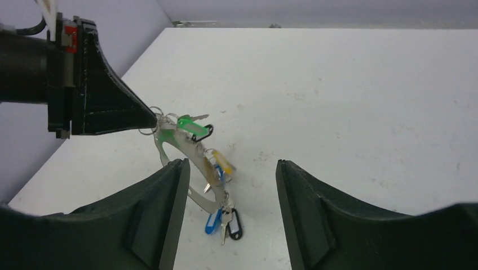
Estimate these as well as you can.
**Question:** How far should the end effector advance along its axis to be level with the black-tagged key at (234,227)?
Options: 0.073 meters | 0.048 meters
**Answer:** 0.048 meters

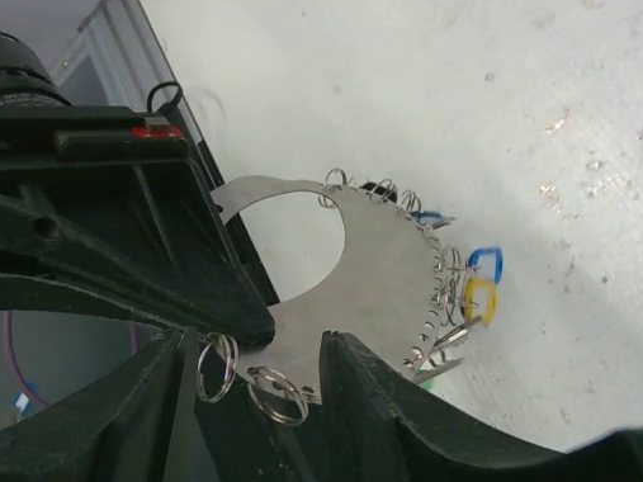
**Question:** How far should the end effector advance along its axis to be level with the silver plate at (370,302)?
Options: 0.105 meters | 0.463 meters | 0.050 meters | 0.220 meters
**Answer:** 0.050 meters

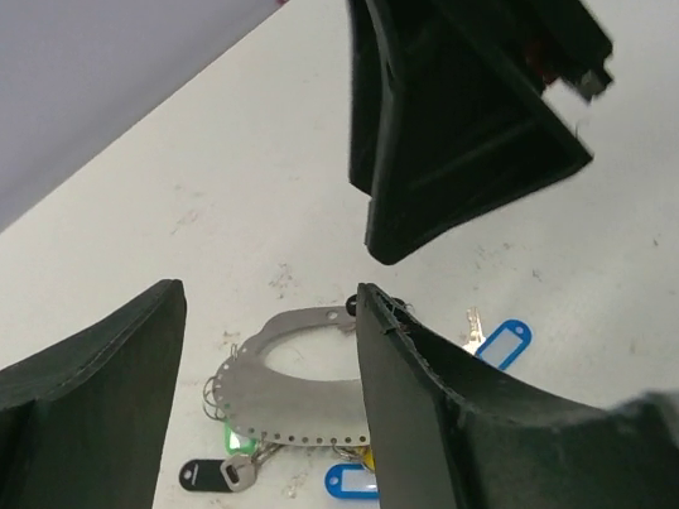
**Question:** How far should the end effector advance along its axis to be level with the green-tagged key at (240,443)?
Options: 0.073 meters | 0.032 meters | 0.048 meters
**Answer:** 0.048 meters

